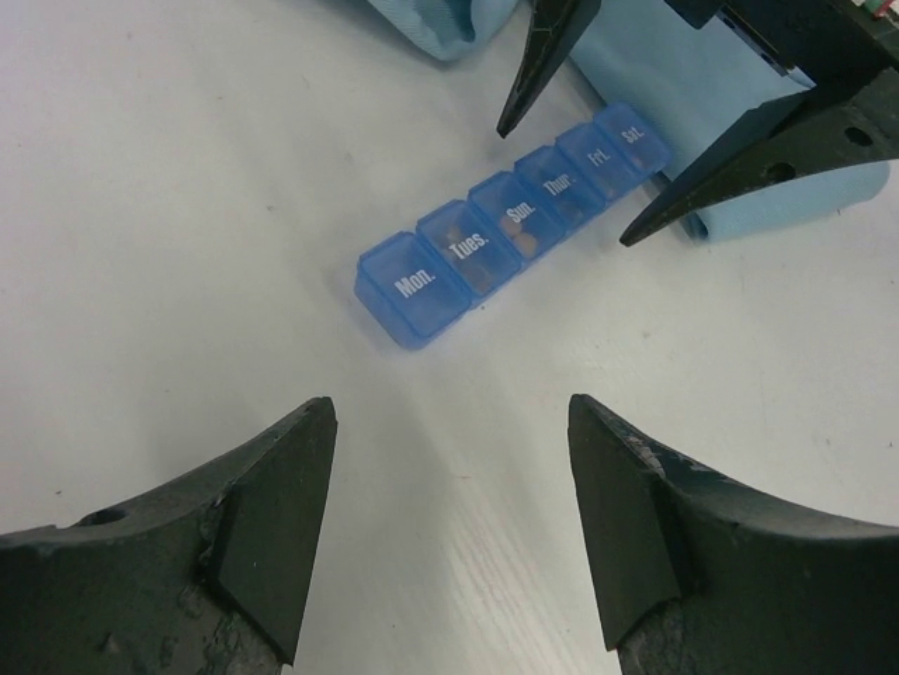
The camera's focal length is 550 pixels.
Question: What does the narrow blue translucent pill-organiser strip located at (419, 280) measure across? (in inches) Reply in plain English.
Answer: The narrow blue translucent pill-organiser strip located at (419, 280) is roughly 1.5 inches across.

Question: At what distance from the camera does the narrow blue translucent pill-organiser strip located at (419, 280) appear? (in inches) Reply in plain English.
Answer: Seen from the camera, the narrow blue translucent pill-organiser strip located at (419, 280) lies at a depth of 7.8 inches.

